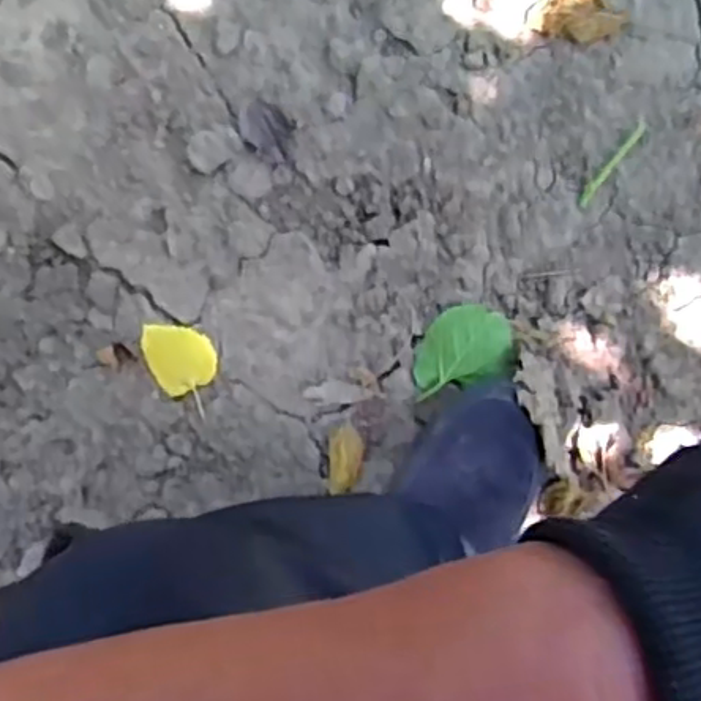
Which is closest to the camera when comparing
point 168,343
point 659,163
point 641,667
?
point 641,667

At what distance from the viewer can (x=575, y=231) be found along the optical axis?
69.7cm

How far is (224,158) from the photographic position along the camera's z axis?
0.765 metres

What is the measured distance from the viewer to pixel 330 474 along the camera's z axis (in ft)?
2.398

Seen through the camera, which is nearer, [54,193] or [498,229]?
[498,229]

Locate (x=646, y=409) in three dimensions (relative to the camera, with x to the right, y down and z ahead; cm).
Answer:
(23.0, 4.6, 69.0)

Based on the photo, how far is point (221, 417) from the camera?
2.457 feet

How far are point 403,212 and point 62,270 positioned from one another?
289 mm

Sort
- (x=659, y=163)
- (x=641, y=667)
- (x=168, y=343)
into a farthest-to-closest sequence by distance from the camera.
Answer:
(x=168, y=343)
(x=659, y=163)
(x=641, y=667)

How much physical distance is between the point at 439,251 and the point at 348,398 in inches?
5.37

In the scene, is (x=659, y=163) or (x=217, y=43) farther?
(x=217, y=43)

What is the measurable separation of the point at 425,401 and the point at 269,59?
1.039 feet

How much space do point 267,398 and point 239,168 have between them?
7.47 inches

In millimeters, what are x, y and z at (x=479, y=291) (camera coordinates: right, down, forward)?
(101, -46, 706)

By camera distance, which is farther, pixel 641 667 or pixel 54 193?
pixel 54 193

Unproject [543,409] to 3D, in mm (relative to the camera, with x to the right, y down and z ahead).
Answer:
(142, 43, 657)

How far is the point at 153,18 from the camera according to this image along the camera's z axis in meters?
0.806

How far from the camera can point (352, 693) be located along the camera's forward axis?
0.624ft

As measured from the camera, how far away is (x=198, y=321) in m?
0.770

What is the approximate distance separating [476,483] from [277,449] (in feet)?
0.559

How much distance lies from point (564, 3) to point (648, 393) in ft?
1.032

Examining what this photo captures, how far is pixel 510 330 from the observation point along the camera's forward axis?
0.692m

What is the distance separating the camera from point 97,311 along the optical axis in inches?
30.74
